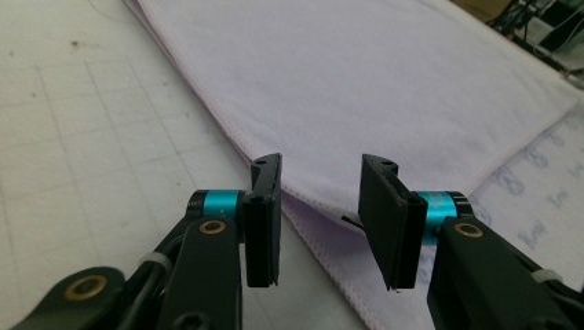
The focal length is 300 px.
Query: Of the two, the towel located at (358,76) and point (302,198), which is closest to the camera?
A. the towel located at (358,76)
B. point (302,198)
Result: B
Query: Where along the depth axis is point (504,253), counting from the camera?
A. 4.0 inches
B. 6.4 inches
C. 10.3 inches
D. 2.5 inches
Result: D
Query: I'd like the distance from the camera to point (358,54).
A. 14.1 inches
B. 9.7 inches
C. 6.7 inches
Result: B
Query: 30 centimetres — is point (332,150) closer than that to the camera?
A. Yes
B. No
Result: A
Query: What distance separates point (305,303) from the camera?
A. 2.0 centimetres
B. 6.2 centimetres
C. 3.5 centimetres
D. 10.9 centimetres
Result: D
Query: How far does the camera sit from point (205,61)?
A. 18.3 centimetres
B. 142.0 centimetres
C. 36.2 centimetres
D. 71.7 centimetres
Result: A
